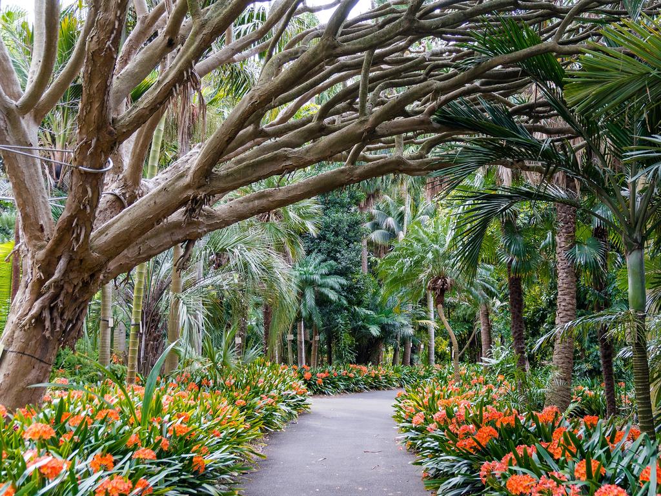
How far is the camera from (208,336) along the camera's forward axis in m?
10.0

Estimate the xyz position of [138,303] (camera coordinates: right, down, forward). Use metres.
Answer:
(-2.94, 0.84, 8.08)

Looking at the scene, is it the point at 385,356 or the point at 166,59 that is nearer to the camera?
the point at 166,59

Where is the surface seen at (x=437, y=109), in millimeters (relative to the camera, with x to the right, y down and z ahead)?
(1057, -1370, 5227)

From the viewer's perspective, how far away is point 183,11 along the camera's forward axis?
496 cm

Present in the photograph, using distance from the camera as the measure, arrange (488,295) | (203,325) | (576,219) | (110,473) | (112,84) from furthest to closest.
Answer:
(488,295) → (203,325) → (576,219) → (112,84) → (110,473)

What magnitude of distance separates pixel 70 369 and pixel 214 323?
4976 mm

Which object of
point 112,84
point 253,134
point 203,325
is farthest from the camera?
point 203,325

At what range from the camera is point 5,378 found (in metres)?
4.98

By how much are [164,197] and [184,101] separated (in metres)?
0.99

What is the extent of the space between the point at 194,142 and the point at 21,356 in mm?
6524

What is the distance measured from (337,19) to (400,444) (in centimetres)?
651

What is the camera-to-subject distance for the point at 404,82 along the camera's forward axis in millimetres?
5883

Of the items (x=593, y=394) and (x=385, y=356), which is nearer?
(x=593, y=394)

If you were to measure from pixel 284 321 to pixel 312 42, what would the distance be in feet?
25.5

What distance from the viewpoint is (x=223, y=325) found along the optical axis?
13719 millimetres

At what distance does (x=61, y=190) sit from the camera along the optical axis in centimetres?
1224

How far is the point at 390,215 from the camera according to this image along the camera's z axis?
32.8 metres

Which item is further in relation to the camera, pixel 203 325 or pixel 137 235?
pixel 203 325

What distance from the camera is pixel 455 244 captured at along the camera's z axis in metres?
6.25

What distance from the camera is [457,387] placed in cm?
1057

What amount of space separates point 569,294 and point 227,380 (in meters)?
5.99

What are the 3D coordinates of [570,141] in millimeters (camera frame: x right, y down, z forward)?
(4245, -1875, 9328)
